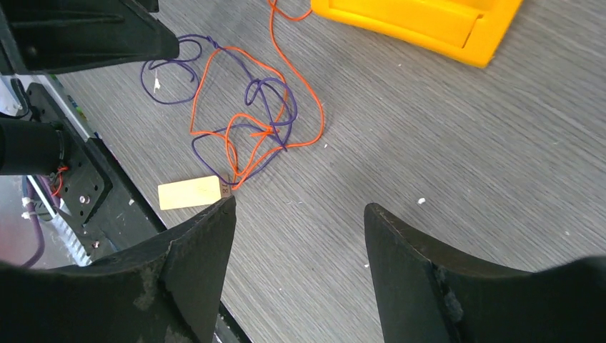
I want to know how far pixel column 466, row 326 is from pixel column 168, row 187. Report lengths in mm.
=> Looks like 282 mm.
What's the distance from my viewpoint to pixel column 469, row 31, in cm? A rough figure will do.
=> Depth: 16 cm.
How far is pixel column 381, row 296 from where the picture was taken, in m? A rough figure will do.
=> Close to 0.12 m.
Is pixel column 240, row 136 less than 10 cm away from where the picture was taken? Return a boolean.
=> false
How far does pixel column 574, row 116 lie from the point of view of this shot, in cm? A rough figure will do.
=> 18 cm or so.
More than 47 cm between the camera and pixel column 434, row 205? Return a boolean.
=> false
